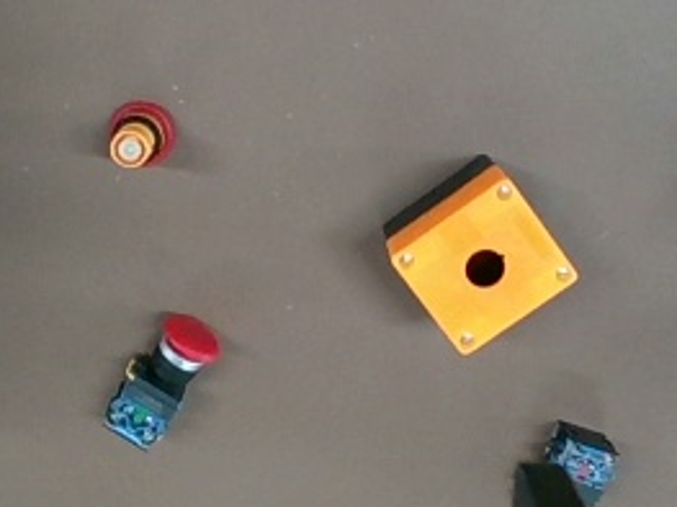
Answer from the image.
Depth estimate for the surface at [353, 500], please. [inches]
I'd estimate 26.0 in.
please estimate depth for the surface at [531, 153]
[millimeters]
That's 594 mm.
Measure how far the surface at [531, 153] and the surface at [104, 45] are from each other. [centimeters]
I get 25.8 cm.
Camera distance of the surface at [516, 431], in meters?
0.650 m from the camera.
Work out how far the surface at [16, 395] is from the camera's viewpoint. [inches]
Maybe 24.7 in.
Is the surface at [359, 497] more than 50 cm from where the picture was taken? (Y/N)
Y
